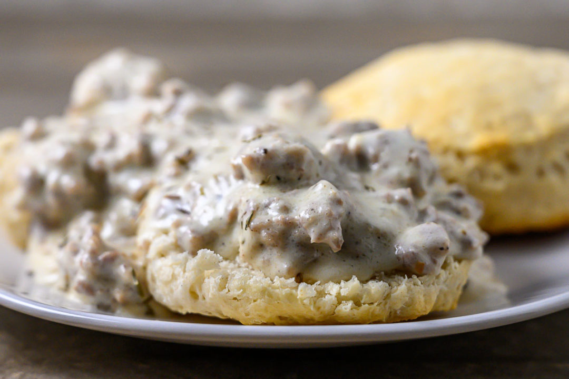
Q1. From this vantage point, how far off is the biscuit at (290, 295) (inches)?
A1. 9.1 inches

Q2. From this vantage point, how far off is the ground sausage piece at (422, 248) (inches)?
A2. 9.4 inches

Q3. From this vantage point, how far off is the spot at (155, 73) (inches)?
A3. 13.6 inches

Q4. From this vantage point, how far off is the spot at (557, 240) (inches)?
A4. 12.3 inches

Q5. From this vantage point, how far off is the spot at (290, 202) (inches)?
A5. 9.5 inches

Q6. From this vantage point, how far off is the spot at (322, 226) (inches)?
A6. 9.1 inches

